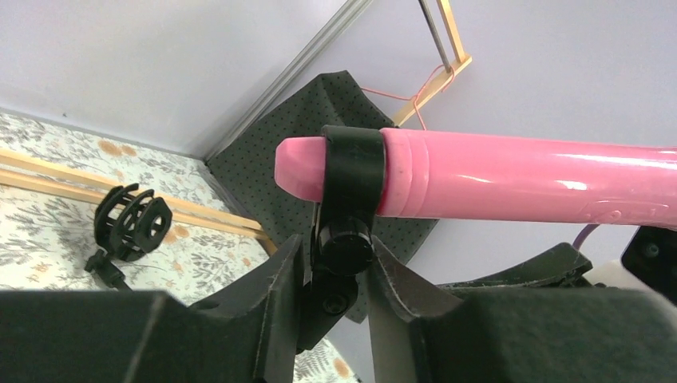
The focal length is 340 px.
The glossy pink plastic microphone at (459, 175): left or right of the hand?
right

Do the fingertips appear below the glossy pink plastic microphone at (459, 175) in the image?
yes

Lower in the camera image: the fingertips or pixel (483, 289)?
pixel (483, 289)

